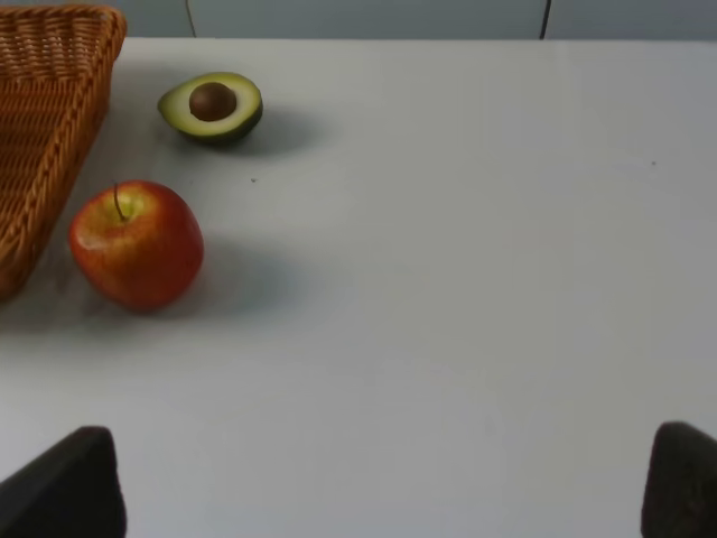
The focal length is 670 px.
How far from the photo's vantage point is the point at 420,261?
1.582 ft

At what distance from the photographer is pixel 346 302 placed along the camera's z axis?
0.46 m

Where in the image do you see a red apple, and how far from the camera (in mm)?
[138,246], 413 mm

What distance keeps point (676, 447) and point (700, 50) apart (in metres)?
0.62

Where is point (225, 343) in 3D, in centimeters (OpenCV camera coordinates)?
(-8.6, 4.6, 44.6)

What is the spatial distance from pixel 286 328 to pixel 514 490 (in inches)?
6.87

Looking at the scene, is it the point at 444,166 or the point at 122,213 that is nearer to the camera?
the point at 122,213

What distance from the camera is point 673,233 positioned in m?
0.49

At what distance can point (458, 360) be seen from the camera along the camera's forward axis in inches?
17.01

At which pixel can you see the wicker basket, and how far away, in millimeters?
(45, 124), 566 millimeters

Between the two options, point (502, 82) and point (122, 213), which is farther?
point (502, 82)

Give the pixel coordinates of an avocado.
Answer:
[211,107]

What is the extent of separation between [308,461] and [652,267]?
271 mm

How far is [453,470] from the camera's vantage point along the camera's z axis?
15.30 inches

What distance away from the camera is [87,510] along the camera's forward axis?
106 mm

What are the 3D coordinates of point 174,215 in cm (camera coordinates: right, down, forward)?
(-11.5, -3.7, 43.0)

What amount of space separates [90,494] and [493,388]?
340mm

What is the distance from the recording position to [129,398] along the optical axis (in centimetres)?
42.4

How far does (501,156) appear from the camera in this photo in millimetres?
544

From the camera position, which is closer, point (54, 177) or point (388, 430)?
point (388, 430)
